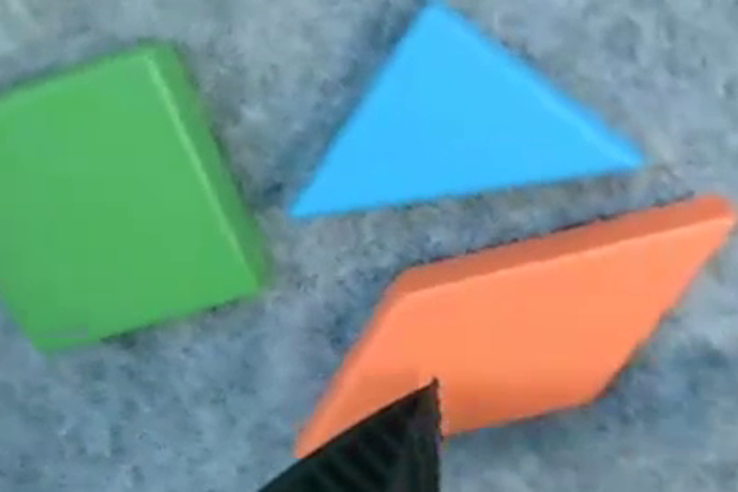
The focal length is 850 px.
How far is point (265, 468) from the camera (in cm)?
14.6
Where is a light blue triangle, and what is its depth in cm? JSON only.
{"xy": [451, 119], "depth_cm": 11.0}
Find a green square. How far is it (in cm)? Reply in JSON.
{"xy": [87, 194], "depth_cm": 11.3}
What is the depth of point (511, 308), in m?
0.12
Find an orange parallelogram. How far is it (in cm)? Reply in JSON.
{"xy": [528, 320], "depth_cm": 12.5}
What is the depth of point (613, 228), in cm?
12.3
